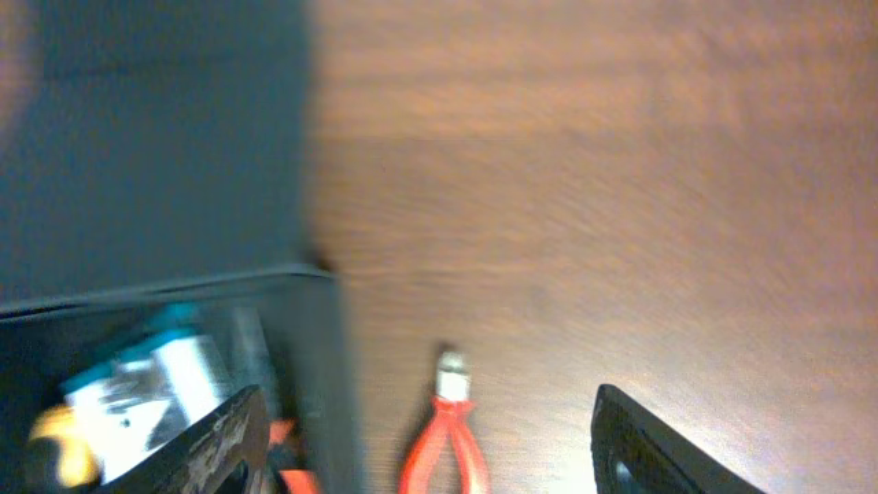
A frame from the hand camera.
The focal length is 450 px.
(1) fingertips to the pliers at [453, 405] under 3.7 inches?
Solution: nope
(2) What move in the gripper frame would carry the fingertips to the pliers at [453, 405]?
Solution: right by 0.4 inches, down by 5.6 inches, forward by 5.8 inches
